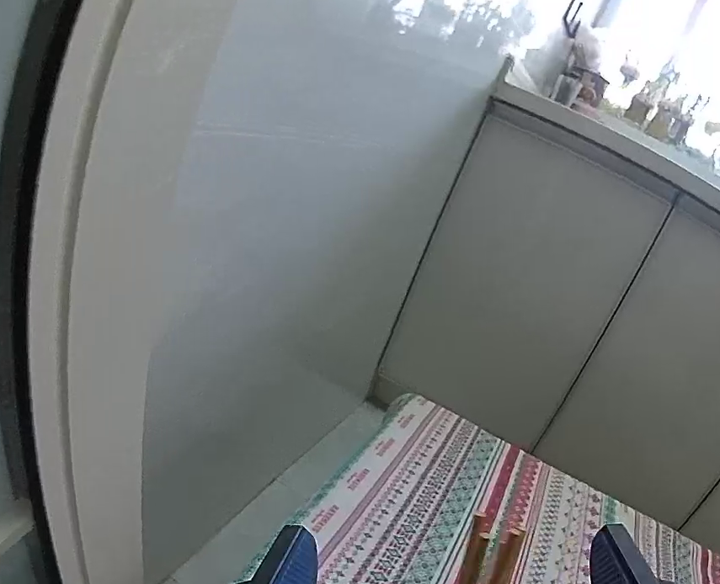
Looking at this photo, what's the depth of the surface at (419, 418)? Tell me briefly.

Maybe 0.638 metres.

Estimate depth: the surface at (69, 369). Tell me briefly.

Somewhere near 0.201 metres.

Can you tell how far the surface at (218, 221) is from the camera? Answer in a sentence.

I'd estimate 0.472 metres.

